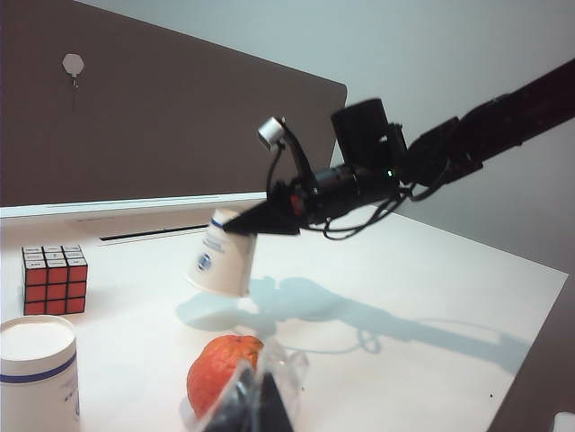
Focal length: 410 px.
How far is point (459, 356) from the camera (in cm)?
53.1
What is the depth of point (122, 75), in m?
0.701
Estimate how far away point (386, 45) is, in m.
1.413
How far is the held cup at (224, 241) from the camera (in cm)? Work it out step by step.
Actual span ≈ 9.5 cm
Edge pixels: (217, 293), (229, 209)
Span in pixels = √((229 − 217)² + (293 − 209)²) = 85 px
Distance = focal length × actual span ÷ span in pixels = 410 × 9.5 ÷ 85 = 45.8 cm
